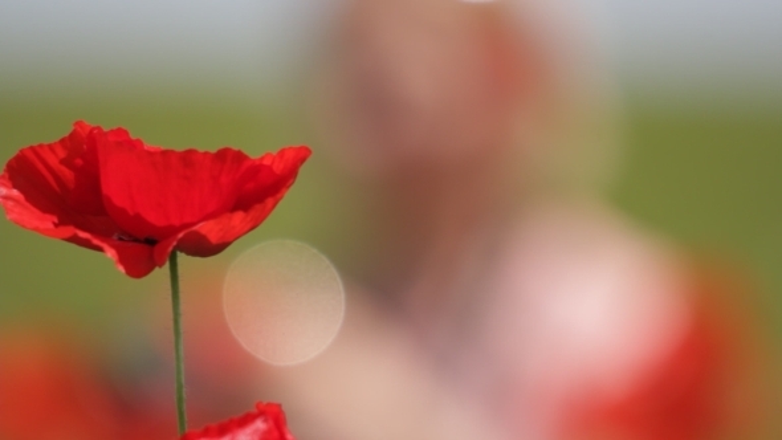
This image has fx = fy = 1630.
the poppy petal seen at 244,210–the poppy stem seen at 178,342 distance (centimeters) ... 6
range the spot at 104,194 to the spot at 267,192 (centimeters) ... 4
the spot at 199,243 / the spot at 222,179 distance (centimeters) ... 2
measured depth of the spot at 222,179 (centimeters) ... 43
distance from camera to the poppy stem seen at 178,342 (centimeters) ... 38
